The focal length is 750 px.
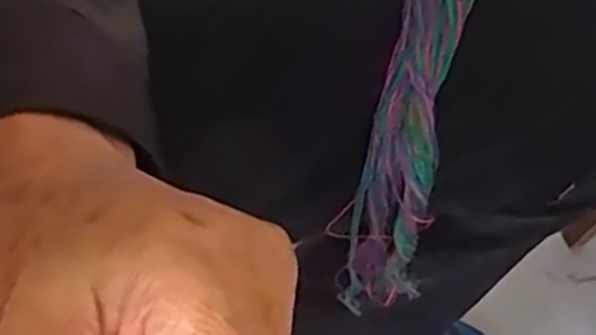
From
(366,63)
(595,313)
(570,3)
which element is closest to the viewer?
(570,3)

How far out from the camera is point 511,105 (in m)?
0.360

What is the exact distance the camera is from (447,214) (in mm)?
374

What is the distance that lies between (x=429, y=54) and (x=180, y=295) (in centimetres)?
17.8

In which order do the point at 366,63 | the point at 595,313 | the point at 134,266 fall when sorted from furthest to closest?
the point at 595,313
the point at 366,63
the point at 134,266

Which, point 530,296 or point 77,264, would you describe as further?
point 530,296

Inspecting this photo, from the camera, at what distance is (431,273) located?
1.475 feet

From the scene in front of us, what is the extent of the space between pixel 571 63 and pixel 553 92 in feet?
0.055

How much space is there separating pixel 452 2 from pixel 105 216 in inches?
7.24

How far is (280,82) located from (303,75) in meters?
0.013

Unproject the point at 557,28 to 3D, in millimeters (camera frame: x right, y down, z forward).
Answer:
(126, -68, 348)

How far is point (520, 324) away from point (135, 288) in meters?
0.633

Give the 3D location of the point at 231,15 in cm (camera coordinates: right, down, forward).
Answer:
(-3.4, -8.0, 39.4)

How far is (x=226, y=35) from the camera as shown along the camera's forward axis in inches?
15.66

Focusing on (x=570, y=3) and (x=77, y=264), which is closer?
(x=77, y=264)

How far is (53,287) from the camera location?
0.612 feet

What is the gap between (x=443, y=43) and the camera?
1.022 ft

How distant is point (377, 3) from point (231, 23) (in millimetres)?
79

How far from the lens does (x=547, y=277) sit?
0.777 meters

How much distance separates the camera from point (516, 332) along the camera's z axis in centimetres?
73.7

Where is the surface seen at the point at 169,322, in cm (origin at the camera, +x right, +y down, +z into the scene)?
(-2.8, 3.4, 17.4)

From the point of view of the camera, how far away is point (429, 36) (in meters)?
0.312

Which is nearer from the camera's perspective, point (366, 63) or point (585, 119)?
point (585, 119)
